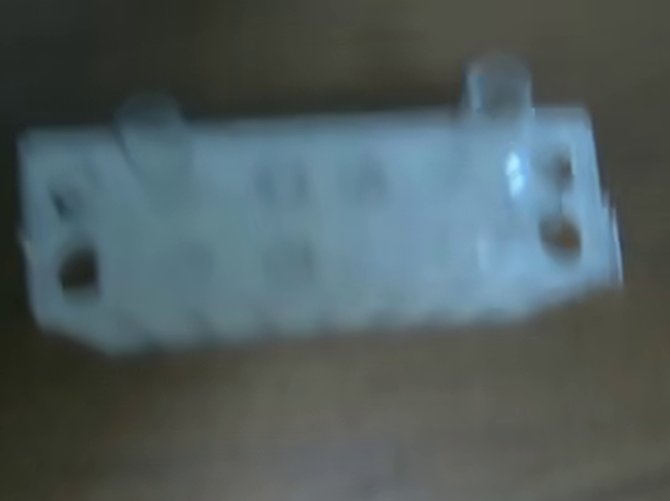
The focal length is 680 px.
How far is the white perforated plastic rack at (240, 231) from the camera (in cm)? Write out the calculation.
True size ~ 18.7 cm
Edges: (25, 249), (597, 176)
Apparent size = sqrt((597 - 25)**2 + (249 - 176)**2) = 577 px
Distance = focal length * true size / apparent size = 680 * 18.7 / 577 = 22.0 cm
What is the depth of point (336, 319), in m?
0.30
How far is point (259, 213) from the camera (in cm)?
21.1
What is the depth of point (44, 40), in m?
0.30
